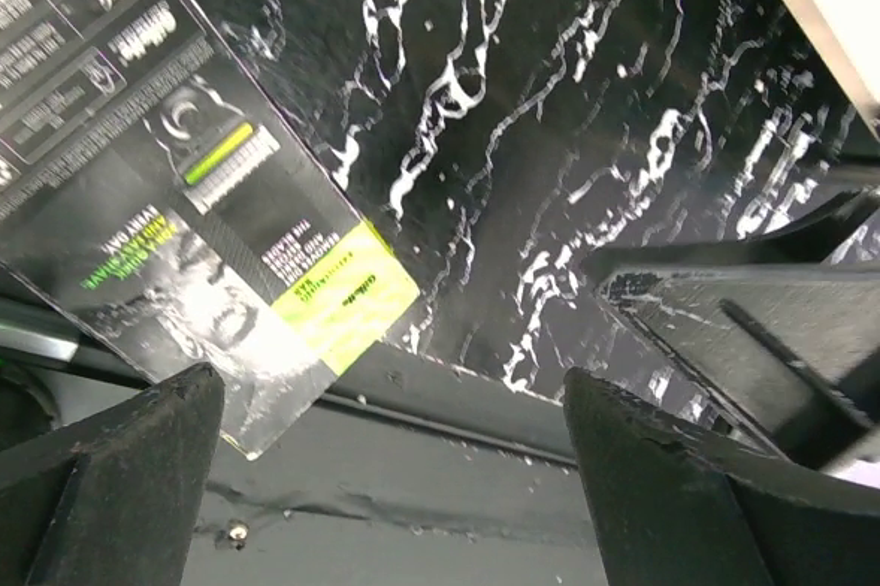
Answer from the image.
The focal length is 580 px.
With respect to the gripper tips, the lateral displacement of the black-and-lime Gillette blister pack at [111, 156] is 8.8 cm left.
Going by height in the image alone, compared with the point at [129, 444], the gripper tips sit higher.
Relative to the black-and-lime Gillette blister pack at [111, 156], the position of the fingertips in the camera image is lower.
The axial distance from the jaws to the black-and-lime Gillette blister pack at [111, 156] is 6.8 cm.
